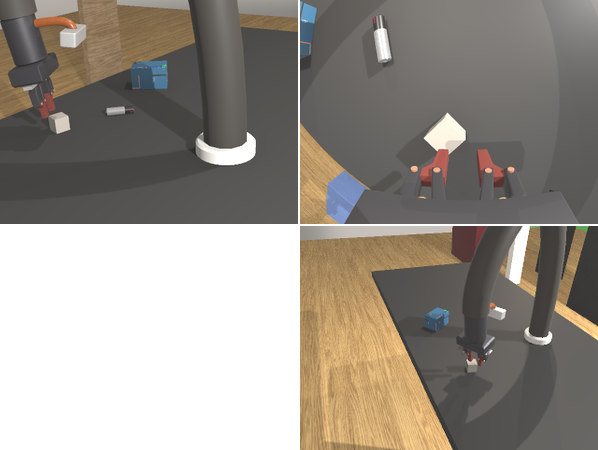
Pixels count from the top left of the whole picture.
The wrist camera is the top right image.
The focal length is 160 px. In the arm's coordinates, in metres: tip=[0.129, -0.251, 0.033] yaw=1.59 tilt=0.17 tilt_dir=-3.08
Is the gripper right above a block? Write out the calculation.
Block: at (446, 134)
Going straight down, the gripper lands at: (463, 138)
Gap right in the image ≈ -0.014 m
Gap up in the image ≈ 0.013 m
Image right, in the arm's axes = (cos(yaw), sin(yaw)) = (cos(1.59), sin(1.59)) = (-0.019, 1.000)
Image up, in the arm's axes = (-sin(yaw), cos(yaw)) = (-1.000, -0.019)
Move = gap right * image right + gap up * image up = -0.014 * (-0.019, 1.000) + 0.013 * (-1.000, -0.019) = (-0.013, -0.014) m
Goal = tip + move = (0.129, -0.251) + (-0.013, -0.014) = (0.116, -0.265) m
Length of the move = sqrt((-0.013)^2 + (-0.014)^2) = 0.019 m
Lined up (within 0.02 m)? 0.019 < 0.02, so yes
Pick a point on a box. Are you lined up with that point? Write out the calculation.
Box: at (300, 33)
Going straight down, the gripper lands at: (463, 138)
Gap right in the image ≈ -0.223 m
Gap up in the image ≈ 0.131 m
Image right, in the arm's axes = (cos(yaw), sin(yaw)) = (cos(1.59), sin(1.59)) = (-0.019, 1.000)
Image up, in the arm's axes = (-sin(yaw), cos(yaw)) = (-1.000, -0.019)
Move = gap right * image right + gap up * image up = -0.223 * (-0.019, 1.000) + 0.131 * (-1.000, -0.019) = (-0.127, -0.225) m
Goal = tip + move = (0.129, -0.251) + (-0.127, -0.225) = (0.002, -0.476) m
Length of the move = sqrt((-0.127)^2 + (-0.225)^2) = 0.258 m
Lined up (within 0.02 m)? 0.258 >= 0.02, so no
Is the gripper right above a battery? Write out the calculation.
Battery: at (381, 39)
Going straight down, the gripper lands at: (463, 138)
Gap right in the image ≈ -0.082 m
Gap up in the image ≈ 0.102 m
Image right, in the arm's axes = (cos(yaw), sin(yaw)) = (cos(1.59), sin(1.59)) = (-0.019, 1.000)
Image up, in the arm's axes = (-sin(yaw), cos(yaw)) = (-1.000, -0.019)
Move = gap right * image right + gap up * image up = -0.082 * (-0.019, 1.000) + 0.102 * (-1.000, -0.019) = (-0.100, -0.084) m
Goal = tip + move = (0.129, -0.251) + (-0.100, -0.084) = (0.029, -0.335) m
Length of the move = sqrt((-0.100)^2 + (-0.084)^2) = 0.131 m
Lined up (within 0.02 m)? 0.131 >= 0.02, so no
